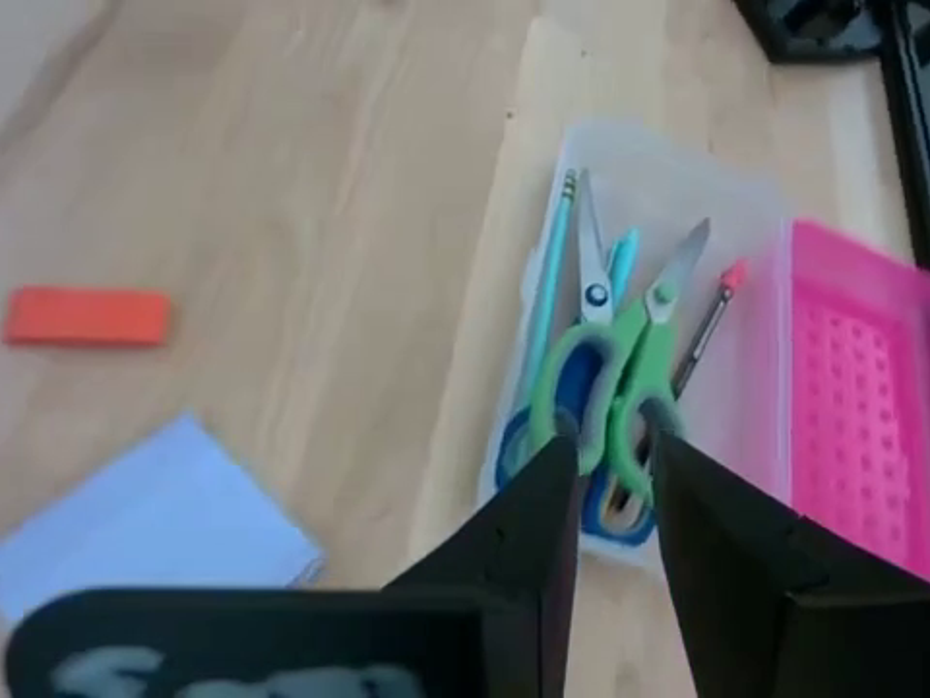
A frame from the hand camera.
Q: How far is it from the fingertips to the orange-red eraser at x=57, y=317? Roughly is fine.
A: 9 inches
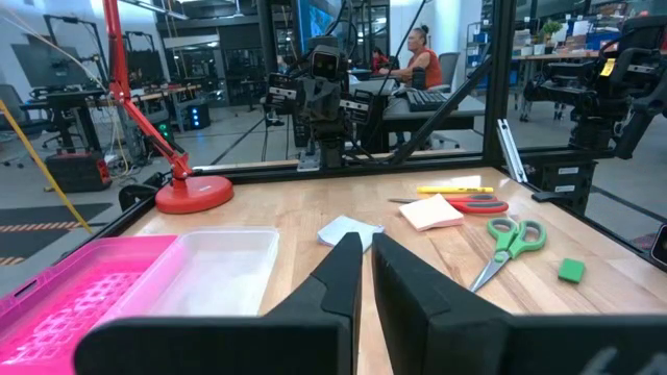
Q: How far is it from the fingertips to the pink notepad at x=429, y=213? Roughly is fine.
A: 17 inches
